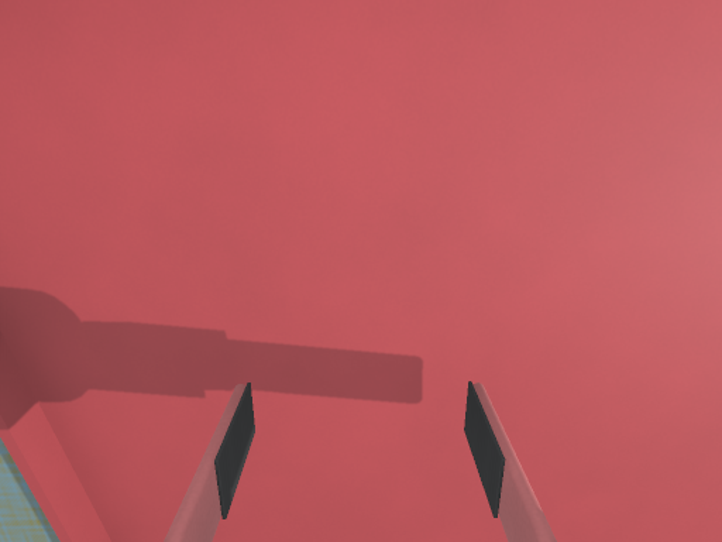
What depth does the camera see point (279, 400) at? 13.7 centimetres.
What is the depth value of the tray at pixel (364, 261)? 12.2 centimetres.
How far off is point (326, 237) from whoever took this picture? 12.0 centimetres.
